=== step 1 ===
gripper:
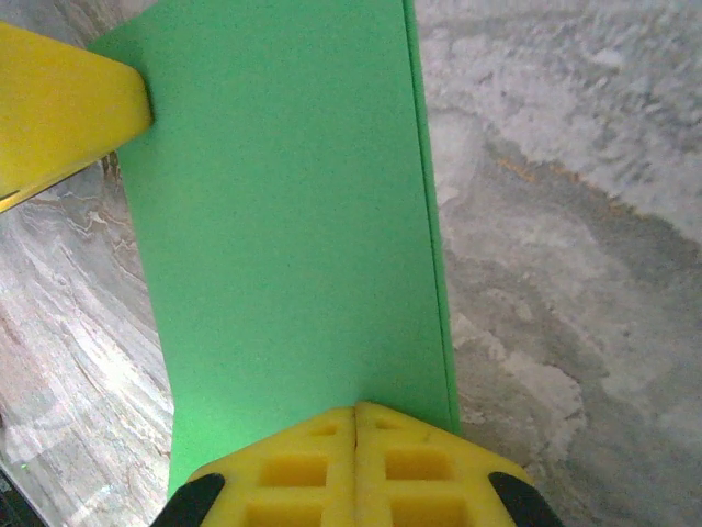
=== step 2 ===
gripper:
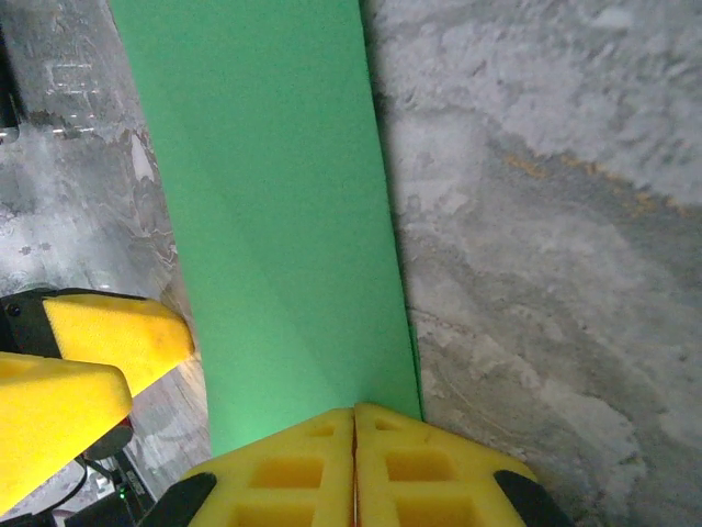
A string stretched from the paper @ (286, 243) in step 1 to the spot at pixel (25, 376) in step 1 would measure 0.250m.
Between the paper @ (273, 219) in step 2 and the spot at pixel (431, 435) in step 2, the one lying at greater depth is the paper @ (273, 219) in step 2.
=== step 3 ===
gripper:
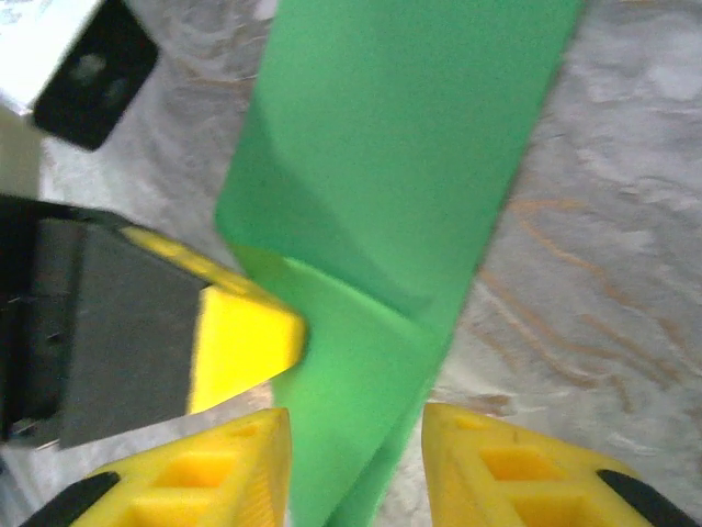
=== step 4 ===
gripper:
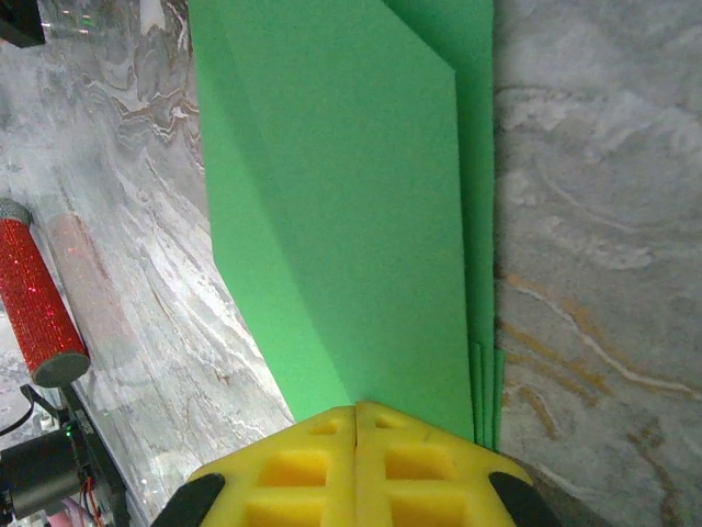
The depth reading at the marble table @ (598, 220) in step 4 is 0.054m.
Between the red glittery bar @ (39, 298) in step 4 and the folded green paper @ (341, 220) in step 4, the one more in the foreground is the folded green paper.
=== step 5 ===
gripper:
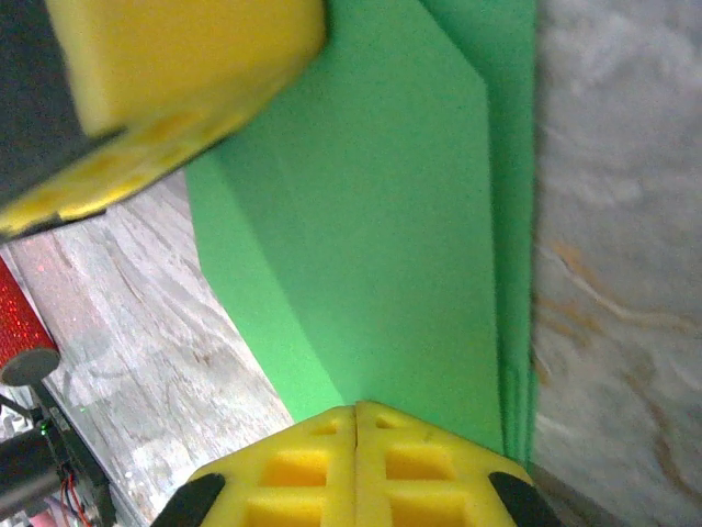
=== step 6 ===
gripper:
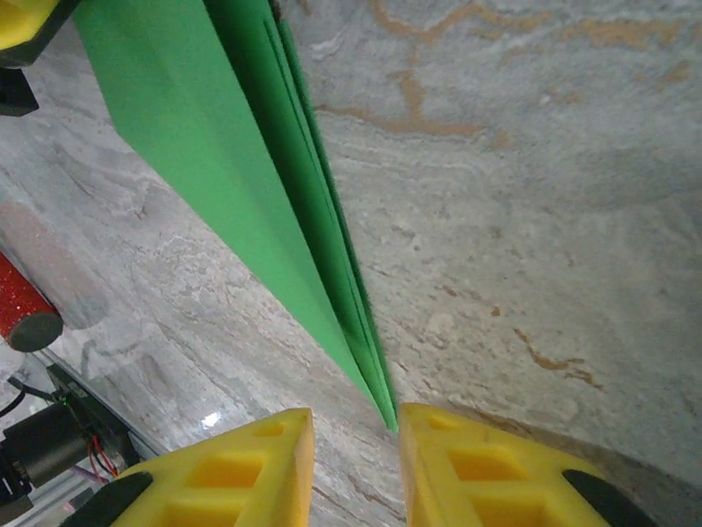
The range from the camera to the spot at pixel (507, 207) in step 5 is 0.061m.
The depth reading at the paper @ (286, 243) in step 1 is 0.093m.
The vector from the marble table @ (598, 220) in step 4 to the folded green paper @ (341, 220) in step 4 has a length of 0.047m.
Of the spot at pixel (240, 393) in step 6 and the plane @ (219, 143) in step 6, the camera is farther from the spot at pixel (240, 393) in step 6.
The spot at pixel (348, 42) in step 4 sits 0.075m from the camera.
